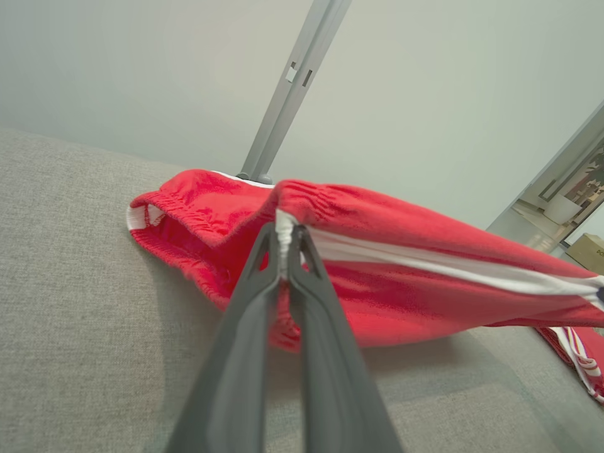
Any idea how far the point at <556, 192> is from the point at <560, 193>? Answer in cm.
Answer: 6.5
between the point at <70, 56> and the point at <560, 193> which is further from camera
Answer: point at <560, 193>
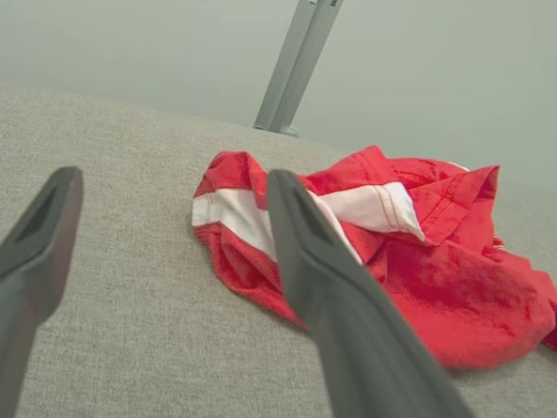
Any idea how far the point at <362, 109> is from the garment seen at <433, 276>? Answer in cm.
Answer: 63.4
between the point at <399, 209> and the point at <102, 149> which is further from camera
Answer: point at <102, 149>
